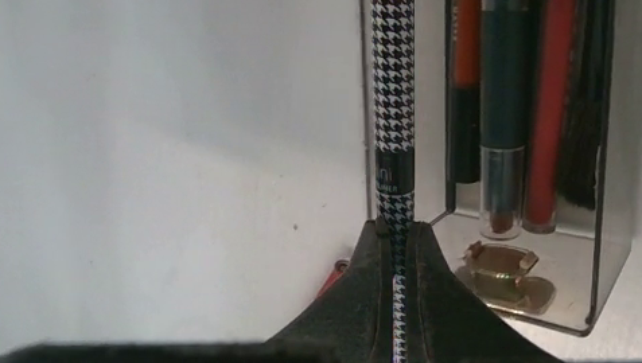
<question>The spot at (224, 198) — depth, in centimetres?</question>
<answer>Around 34.6 centimetres</answer>
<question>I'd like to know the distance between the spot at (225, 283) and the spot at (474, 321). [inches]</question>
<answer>Around 11.6 inches</answer>
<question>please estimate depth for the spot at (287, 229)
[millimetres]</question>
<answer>Around 319 millimetres</answer>
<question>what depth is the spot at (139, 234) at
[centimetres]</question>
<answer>Around 40.9 centimetres</answer>
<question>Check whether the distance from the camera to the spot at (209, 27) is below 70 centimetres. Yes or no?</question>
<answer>Yes</answer>
